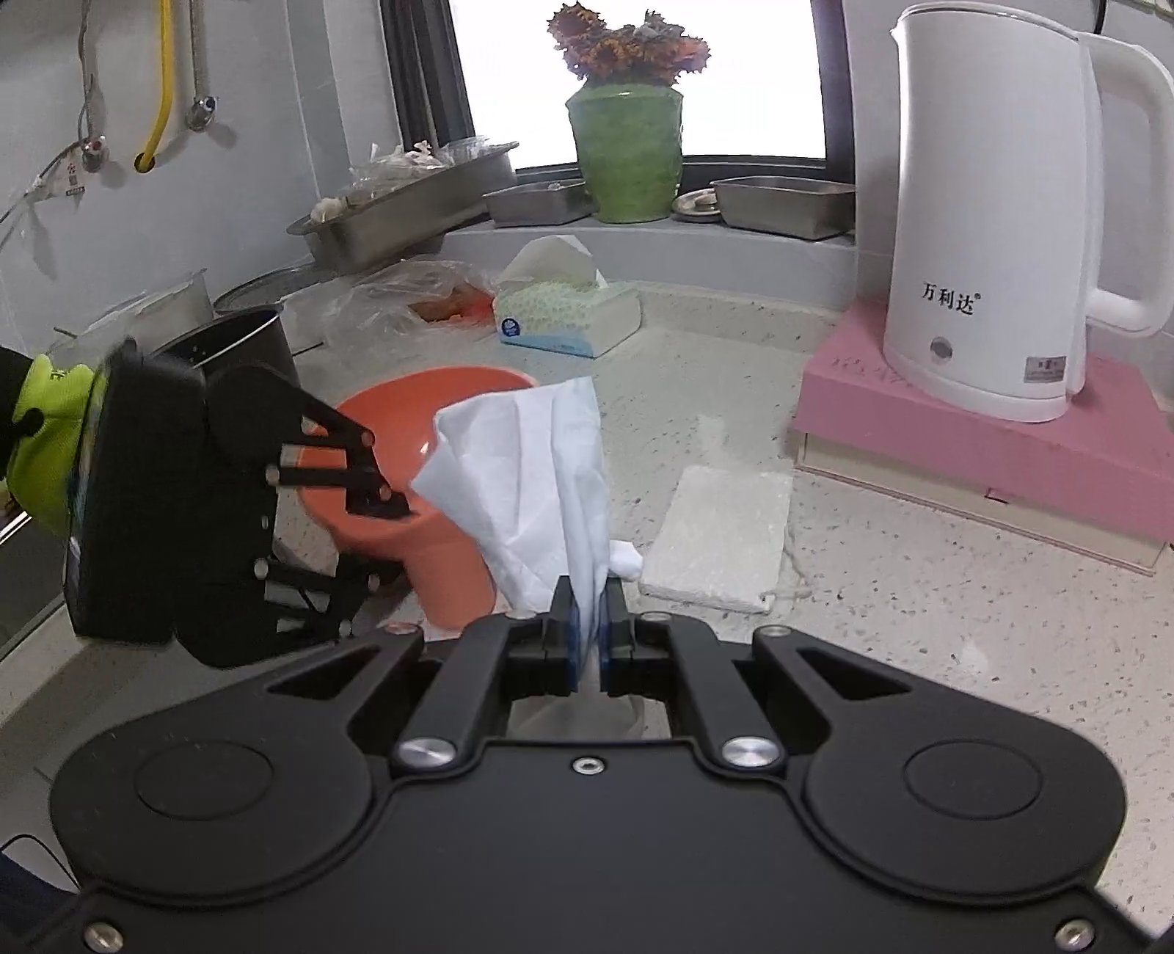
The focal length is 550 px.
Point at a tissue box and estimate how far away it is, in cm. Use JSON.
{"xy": [552, 316], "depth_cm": 51.2}
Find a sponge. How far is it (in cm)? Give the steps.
Pixel: (719, 544)
Edge pixels: (663, 524), (784, 545)
Size in pixels = √((784 − 663)² + (545 − 524)²) = 123 px
True size ≈ 6.6 cm
Distance = focal length × true size ÷ size in pixels = 550 × 6.6 ÷ 123 = 29.5 cm
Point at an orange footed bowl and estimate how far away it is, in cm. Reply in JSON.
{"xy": [442, 561], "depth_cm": 23.6}
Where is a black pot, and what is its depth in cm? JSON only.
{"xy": [250, 336], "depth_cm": 39.4}
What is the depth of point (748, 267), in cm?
47.2
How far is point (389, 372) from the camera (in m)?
0.556
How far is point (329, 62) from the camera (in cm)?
62.7
